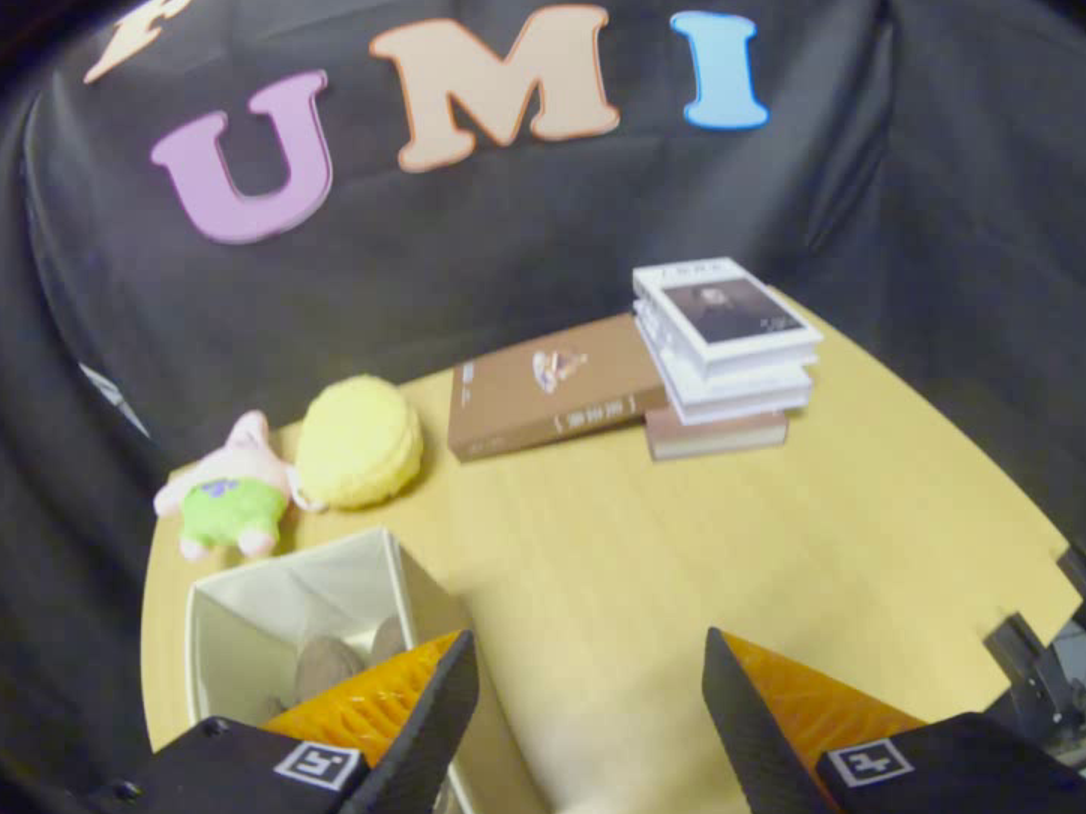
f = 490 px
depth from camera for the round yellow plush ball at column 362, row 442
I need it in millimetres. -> 491 mm
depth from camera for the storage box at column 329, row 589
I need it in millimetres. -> 337 mm
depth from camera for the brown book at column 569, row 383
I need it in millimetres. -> 585 mm
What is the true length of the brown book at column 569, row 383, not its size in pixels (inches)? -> 10 in
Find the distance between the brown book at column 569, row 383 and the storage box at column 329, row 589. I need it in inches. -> 15 in
